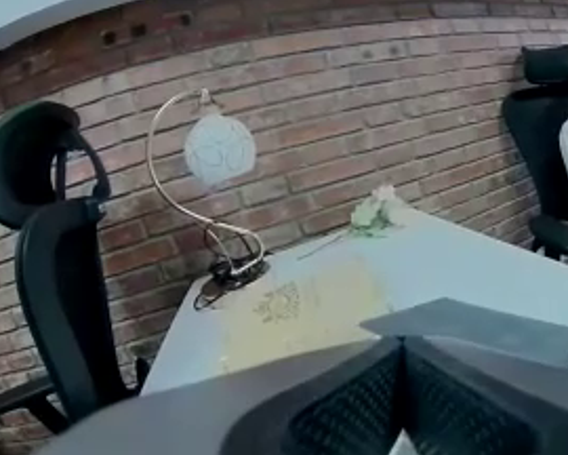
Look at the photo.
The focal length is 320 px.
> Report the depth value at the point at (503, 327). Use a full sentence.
The image puts the point at (503, 327) at a depth of 29.2 cm.
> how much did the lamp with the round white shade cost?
i can't tell what the lamp cost from a photo.
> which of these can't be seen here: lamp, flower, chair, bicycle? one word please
bicycle
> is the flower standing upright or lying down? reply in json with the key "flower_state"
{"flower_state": "lying down"}
